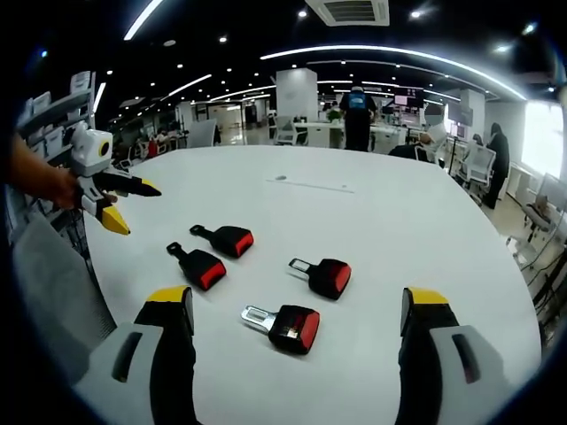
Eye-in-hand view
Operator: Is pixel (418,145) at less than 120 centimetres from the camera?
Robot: No
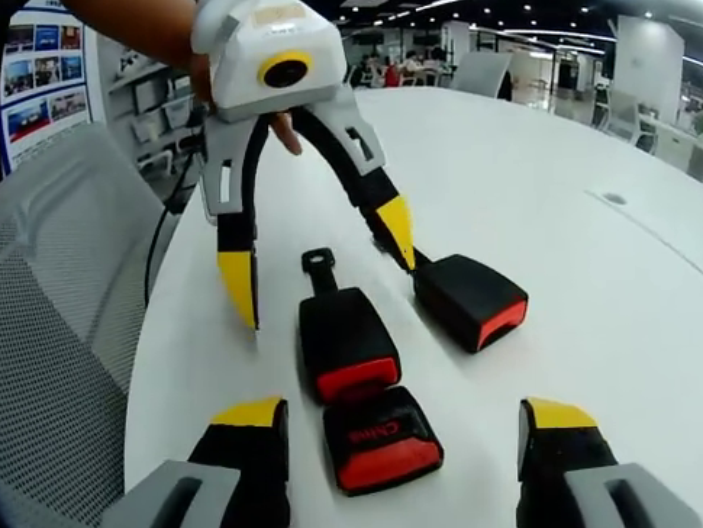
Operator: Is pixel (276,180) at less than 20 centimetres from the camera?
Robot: No
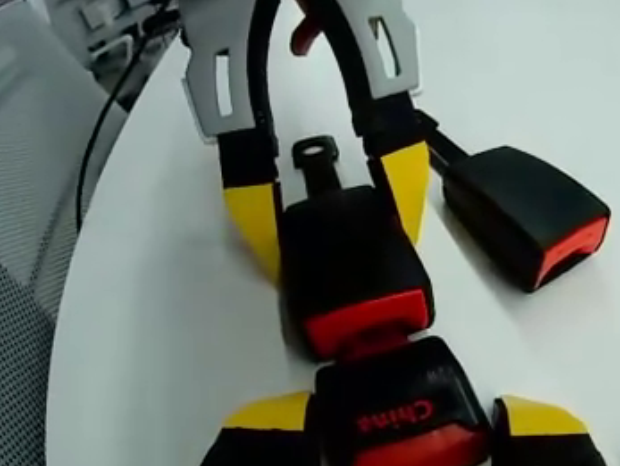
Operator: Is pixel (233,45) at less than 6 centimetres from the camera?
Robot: No
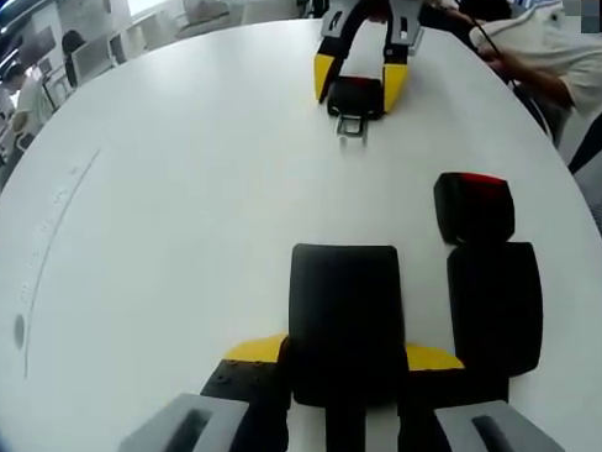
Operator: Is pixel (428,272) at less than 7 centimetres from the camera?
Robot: No
